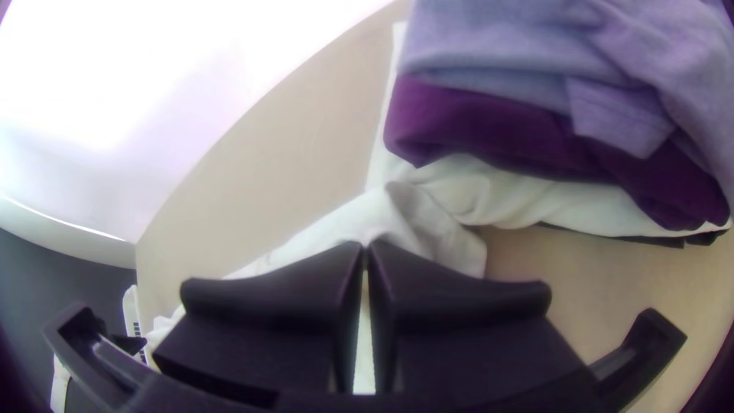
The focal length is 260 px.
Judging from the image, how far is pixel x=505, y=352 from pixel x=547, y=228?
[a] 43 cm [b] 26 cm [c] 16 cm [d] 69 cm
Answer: c
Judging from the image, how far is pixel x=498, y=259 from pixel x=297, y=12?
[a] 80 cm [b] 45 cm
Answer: b
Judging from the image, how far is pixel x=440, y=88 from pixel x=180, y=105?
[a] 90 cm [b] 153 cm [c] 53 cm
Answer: c
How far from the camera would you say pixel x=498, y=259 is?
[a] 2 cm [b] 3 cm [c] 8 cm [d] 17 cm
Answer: d
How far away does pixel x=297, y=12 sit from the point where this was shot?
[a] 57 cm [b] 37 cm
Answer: b
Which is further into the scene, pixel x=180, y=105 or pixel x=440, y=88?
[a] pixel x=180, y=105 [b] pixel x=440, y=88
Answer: a
